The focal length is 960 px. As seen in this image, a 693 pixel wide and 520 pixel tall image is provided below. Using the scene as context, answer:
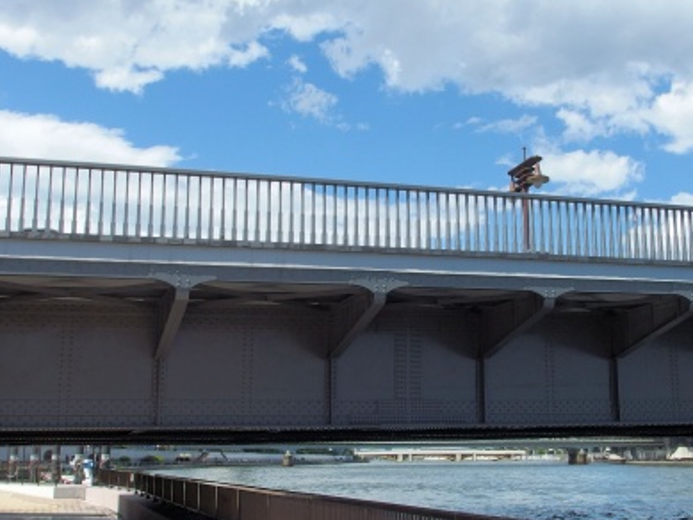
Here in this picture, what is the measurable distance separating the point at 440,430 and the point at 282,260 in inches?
169

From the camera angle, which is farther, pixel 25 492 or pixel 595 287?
pixel 25 492

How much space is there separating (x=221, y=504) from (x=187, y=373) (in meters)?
4.09

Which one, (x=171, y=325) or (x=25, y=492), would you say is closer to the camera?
(x=171, y=325)

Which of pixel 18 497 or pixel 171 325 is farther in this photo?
pixel 18 497

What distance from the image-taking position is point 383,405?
1569 centimetres

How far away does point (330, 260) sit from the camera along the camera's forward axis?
14171mm

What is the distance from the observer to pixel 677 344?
17112 millimetres

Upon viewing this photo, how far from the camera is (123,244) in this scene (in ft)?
44.6

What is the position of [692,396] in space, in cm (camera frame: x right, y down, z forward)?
(636, 251, 1707)

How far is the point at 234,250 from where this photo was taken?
45.8 ft

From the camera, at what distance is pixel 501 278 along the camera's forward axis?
46.8 feet

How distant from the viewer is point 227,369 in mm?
15295

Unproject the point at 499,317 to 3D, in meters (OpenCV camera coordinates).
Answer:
(2.57, 0.97, 15.86)

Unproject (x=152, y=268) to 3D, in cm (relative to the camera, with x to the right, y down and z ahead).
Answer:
(-264, 12, 1335)

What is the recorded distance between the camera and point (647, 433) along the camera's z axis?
20518 millimetres

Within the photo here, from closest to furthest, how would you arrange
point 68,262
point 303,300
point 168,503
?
point 68,262 → point 303,300 → point 168,503

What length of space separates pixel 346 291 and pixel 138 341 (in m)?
3.39

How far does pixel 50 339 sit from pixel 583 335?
8840mm

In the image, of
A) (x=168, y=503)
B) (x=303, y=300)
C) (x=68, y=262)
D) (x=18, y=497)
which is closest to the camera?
(x=68, y=262)

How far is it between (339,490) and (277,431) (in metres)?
44.4

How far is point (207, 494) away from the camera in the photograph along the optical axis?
20111mm

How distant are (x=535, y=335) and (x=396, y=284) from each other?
3.73m
